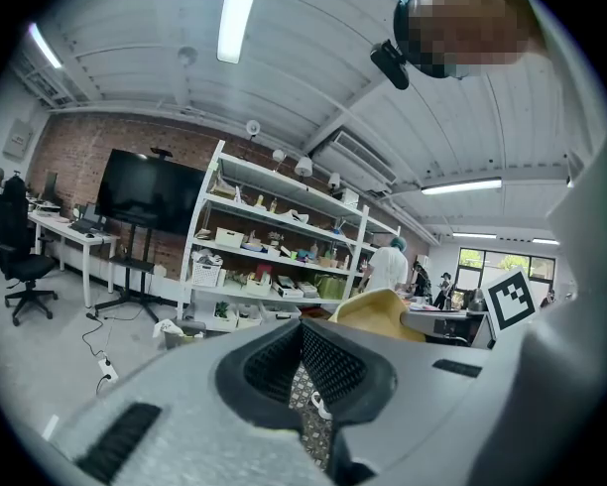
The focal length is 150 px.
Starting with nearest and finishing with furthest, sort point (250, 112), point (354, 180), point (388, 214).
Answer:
1. point (250, 112)
2. point (354, 180)
3. point (388, 214)

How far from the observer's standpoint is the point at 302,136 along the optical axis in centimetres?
215.1

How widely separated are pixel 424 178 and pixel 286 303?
314.3 centimetres

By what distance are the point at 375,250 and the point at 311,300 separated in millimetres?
1225

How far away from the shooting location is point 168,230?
3.880ft

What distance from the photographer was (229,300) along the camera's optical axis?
6.002ft

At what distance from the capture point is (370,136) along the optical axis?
1.761 metres

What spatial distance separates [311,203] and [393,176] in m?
1.433

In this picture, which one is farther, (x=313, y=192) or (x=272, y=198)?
(x=272, y=198)

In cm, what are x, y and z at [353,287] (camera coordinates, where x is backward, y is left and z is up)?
(-223.4, -78.5, -68.9)

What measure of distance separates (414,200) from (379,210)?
946 millimetres

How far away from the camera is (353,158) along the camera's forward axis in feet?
6.482

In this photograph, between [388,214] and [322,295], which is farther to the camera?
[388,214]

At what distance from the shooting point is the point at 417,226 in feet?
11.680

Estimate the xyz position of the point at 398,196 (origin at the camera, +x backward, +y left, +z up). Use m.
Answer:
(-3.148, -2.233, 1.093)

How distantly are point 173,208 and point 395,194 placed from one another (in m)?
3.604

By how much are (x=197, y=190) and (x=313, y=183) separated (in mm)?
1755

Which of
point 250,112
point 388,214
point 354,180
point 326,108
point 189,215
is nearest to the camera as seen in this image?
point 189,215

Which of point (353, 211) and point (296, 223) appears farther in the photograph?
point (353, 211)

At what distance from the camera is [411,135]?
146.6 centimetres

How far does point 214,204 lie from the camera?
159.3cm

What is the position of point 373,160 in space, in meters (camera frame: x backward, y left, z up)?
(-1.942, -1.028, 1.216)

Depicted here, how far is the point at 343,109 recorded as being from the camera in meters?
1.253
